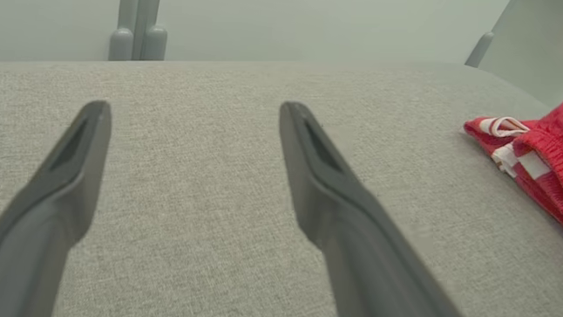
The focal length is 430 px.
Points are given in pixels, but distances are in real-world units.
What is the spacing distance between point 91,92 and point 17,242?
257 millimetres

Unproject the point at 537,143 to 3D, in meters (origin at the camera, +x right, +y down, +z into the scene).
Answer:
(0.189, -0.014, 0.367)

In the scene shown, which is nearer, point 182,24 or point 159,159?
point 159,159

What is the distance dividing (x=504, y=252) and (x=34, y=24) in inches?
22.14

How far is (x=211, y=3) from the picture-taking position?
650mm

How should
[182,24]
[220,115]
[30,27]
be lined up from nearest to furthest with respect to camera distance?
1. [220,115]
2. [30,27]
3. [182,24]

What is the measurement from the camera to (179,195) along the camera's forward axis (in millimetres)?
254

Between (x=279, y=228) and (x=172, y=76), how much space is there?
16.9 centimetres

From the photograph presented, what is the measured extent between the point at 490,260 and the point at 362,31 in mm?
657

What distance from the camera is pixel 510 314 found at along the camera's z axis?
0.937 feet

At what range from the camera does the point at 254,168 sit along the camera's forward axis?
29.6 centimetres

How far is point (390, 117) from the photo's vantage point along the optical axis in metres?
0.418

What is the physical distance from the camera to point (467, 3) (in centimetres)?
100.2

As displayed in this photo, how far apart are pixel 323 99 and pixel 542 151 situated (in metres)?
0.165

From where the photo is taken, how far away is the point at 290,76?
422mm

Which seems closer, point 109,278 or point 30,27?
point 109,278

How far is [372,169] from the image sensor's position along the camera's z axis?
0.342 meters

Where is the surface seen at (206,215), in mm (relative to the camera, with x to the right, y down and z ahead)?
(-43, 33, 251)

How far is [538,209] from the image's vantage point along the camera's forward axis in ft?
1.247

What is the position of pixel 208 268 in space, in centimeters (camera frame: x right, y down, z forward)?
(-3.7, 5.6, 22.6)

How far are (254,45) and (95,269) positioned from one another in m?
0.620

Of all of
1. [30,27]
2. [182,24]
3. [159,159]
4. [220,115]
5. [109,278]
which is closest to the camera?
[109,278]

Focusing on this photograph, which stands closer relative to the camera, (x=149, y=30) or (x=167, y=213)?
(x=167, y=213)
